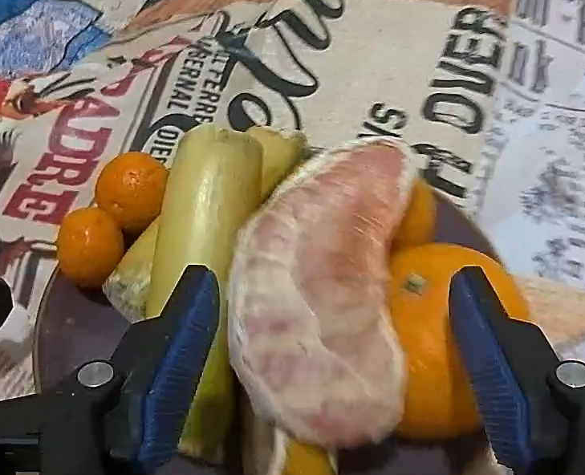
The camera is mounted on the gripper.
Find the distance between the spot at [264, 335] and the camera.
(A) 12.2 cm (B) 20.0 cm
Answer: A
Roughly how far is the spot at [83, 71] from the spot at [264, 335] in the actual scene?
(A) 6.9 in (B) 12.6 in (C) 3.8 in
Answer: B
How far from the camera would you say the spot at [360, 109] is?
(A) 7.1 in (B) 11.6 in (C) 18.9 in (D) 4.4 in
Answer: B
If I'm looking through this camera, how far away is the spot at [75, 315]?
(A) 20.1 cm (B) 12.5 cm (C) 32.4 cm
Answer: A
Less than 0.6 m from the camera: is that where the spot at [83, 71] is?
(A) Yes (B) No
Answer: A
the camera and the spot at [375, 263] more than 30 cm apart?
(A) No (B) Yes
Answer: A
